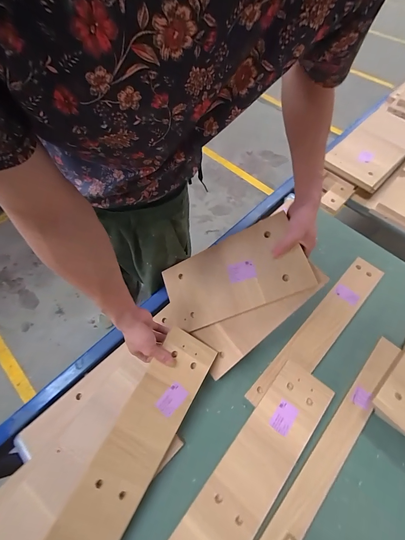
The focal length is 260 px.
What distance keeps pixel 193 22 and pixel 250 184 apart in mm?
1592

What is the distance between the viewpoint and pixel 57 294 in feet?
4.508

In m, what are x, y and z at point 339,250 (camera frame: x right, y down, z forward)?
(0.449, -0.062, 0.856)

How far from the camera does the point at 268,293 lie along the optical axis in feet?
1.729

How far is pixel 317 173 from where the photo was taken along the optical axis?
477 mm

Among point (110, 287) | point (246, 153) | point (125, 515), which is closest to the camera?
point (110, 287)

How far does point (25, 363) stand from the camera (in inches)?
46.06

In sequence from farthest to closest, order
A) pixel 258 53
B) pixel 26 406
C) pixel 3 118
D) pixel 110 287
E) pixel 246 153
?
pixel 246 153 → pixel 26 406 → pixel 110 287 → pixel 258 53 → pixel 3 118

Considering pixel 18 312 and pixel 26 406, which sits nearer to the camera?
pixel 26 406

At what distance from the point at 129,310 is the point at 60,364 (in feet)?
3.115

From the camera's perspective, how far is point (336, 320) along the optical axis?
0.664m

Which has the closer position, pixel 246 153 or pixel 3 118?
pixel 3 118

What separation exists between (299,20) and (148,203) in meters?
0.333

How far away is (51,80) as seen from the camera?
19.0cm

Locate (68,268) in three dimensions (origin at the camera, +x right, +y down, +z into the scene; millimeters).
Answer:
(-174, -2, 340)

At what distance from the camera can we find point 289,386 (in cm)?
57.9

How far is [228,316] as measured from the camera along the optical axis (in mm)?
578

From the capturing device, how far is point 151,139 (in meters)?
0.269

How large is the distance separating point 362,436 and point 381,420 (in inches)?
2.16

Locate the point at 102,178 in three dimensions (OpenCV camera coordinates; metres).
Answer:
(-0.152, -0.138, 0.396)

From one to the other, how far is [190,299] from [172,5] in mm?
511

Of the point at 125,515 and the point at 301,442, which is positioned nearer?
the point at 125,515

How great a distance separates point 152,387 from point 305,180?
495mm
